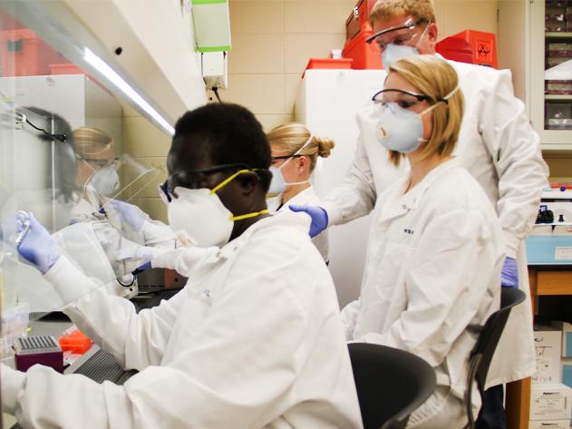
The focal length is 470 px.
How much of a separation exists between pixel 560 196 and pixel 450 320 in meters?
1.99

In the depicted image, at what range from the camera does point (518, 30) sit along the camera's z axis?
3062mm

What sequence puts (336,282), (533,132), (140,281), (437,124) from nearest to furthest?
(437,124) → (533,132) → (140,281) → (336,282)

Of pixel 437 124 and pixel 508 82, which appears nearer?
pixel 437 124

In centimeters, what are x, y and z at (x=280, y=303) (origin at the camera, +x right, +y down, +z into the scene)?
(-1, 13, 67)

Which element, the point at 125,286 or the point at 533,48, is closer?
the point at 125,286

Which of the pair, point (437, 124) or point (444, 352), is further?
point (437, 124)

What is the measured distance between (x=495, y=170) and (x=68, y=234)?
55.1 inches

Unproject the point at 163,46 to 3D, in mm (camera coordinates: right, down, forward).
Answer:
(-351, -481, 1350)

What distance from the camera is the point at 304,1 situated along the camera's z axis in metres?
3.30

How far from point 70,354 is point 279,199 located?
3.87 feet

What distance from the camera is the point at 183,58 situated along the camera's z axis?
1809mm

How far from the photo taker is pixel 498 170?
5.35 ft

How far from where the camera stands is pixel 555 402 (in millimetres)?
2204

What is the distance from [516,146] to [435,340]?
0.83 m

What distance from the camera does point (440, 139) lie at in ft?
4.43

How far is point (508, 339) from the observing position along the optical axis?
1.46m

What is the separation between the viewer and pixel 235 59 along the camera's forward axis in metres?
3.32

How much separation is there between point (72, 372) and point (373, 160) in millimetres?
1275

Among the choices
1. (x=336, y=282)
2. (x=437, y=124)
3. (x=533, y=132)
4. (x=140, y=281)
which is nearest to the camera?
(x=437, y=124)

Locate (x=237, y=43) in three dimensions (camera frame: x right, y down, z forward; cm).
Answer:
(-34, -120, 330)

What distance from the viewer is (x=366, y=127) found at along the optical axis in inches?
72.8

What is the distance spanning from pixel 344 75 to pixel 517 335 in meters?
1.57
